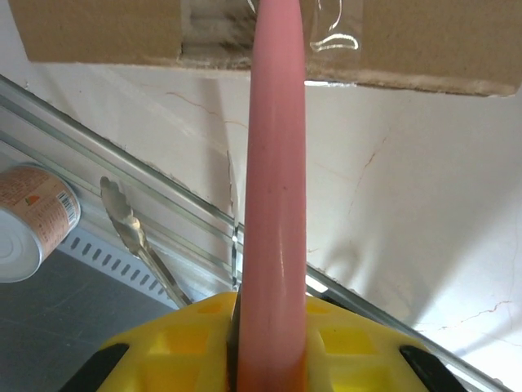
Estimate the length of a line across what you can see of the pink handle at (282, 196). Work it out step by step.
Actual size ≈ 1.2 cm
Edges: (246, 196), (305, 196)
Size in pixels = 305 - 246 = 59 px
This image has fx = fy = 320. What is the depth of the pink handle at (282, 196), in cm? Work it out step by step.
Distance from the camera = focal length · actual size / size in pixels = 320 · 1.2 / 59 = 6.5 cm
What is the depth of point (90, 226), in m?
0.304
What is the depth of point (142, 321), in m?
0.368
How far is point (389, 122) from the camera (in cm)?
25.2
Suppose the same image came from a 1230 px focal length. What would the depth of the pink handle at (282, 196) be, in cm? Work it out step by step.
Distance from the camera = focal length · actual size / size in pixels = 1230 · 1.2 / 59 = 25.0 cm
